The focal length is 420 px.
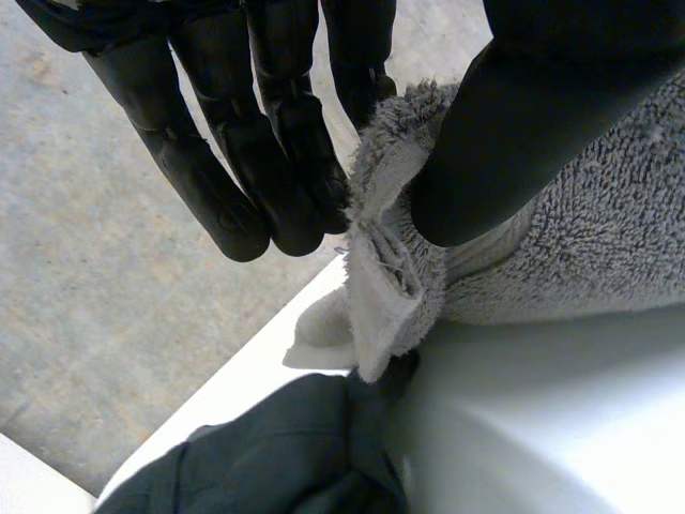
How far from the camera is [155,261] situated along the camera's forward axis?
0.536 meters

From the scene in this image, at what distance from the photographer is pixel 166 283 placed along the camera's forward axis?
543mm

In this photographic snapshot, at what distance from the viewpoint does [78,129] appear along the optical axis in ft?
1.604

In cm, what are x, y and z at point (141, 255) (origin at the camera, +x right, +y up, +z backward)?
(-25.5, 0.7, -52.9)

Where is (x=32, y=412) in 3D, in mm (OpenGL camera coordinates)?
(-377, -185, -504)

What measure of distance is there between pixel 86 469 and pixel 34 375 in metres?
0.138

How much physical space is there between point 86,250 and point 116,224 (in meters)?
0.046

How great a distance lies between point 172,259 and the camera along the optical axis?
0.543 metres

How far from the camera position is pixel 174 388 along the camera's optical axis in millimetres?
559

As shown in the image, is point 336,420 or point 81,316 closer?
point 336,420

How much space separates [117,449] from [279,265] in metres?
0.318

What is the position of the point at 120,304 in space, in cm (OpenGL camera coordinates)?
(-28.1, -5.6, -52.6)

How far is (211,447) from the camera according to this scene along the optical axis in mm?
247

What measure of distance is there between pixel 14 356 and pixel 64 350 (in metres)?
0.051

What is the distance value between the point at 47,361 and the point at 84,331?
0.053 metres

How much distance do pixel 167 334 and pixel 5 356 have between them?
17.7cm

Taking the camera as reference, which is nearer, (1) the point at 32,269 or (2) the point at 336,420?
(2) the point at 336,420

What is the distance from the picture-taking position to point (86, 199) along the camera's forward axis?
1.643 feet

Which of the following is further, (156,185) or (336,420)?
(156,185)

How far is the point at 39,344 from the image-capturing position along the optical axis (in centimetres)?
49.9

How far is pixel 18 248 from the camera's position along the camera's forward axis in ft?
1.584
